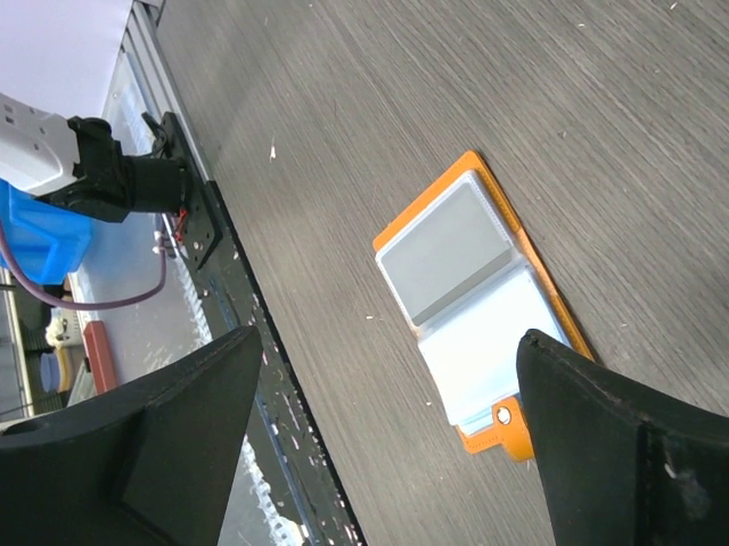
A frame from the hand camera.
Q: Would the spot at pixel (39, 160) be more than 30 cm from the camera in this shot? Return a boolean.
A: true
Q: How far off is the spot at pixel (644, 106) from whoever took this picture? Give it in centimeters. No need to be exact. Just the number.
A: 22
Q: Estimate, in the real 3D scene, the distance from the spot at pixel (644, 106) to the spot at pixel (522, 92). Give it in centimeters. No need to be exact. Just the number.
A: 7
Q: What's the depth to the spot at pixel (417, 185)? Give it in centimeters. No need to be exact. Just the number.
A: 33
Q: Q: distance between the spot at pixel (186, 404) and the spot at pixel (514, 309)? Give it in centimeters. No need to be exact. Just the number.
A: 20
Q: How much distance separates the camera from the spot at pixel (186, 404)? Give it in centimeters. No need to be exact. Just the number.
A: 10
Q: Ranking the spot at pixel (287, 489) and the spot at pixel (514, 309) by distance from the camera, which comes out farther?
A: spot at pixel (287, 489)
